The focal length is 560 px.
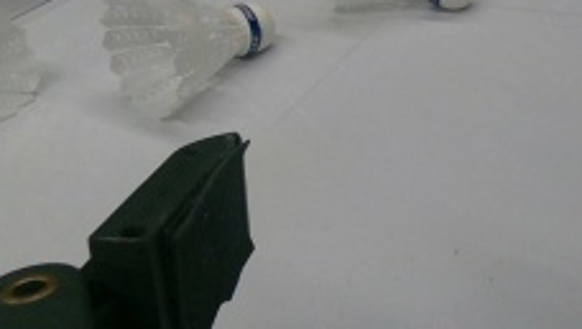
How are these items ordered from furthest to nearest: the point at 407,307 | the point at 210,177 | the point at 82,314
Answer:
1. the point at 407,307
2. the point at 210,177
3. the point at 82,314

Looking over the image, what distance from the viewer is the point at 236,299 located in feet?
0.586

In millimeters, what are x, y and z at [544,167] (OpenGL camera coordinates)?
(94, -1, -193)

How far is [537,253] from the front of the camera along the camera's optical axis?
0.165m

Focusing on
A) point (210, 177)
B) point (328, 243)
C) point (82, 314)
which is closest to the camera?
point (82, 314)

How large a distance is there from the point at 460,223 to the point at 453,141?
44 mm

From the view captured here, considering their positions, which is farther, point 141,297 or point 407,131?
point 407,131

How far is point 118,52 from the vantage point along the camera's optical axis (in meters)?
0.276

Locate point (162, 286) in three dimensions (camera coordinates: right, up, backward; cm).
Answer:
(-1.6, -1.5, -7.3)

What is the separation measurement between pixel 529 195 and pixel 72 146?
7.82 inches

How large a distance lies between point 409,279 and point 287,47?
0.556 ft

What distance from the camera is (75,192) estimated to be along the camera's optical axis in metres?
0.240

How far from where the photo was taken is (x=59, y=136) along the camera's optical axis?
0.276 metres

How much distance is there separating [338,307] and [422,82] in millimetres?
125

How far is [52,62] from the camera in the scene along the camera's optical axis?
0.343 metres

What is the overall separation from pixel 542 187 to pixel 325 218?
0.078m

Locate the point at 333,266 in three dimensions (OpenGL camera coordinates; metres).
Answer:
(0.014, -0.033, -0.180)

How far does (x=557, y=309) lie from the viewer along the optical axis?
0.149 meters

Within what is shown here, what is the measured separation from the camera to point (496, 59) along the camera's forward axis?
0.254 metres

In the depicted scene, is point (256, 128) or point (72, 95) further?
point (72, 95)

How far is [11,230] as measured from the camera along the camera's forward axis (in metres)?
0.229

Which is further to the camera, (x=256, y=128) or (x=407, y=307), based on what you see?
(x=256, y=128)
